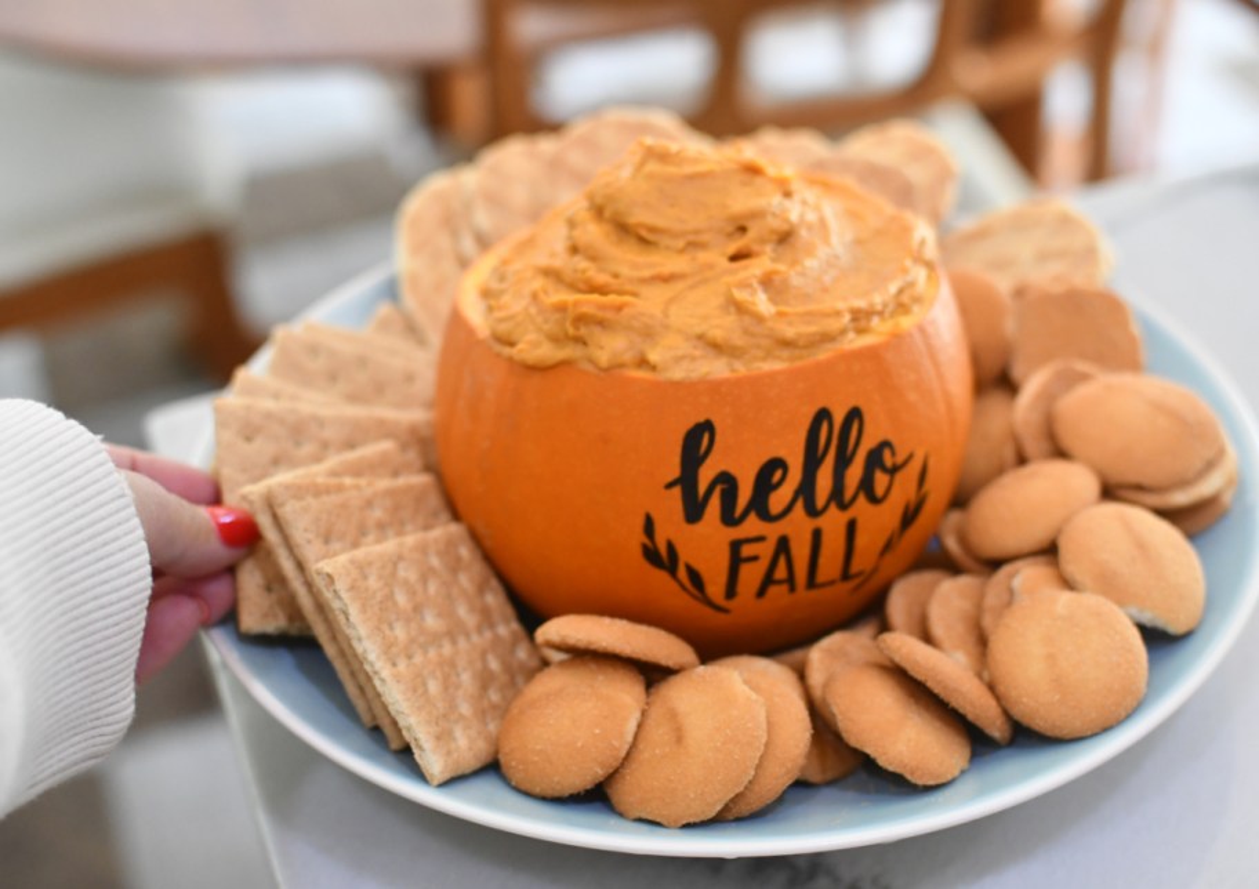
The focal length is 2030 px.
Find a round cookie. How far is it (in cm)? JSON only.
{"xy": [1138, 431], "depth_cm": 57.1}
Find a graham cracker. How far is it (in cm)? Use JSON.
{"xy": [344, 532], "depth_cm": 55.1}
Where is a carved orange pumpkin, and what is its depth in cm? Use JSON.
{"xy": [704, 478], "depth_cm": 53.3}
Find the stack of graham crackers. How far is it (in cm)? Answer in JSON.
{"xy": [369, 540], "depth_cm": 55.6}
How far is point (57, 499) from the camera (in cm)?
49.3
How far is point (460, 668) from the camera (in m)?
0.540
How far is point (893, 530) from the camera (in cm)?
56.0
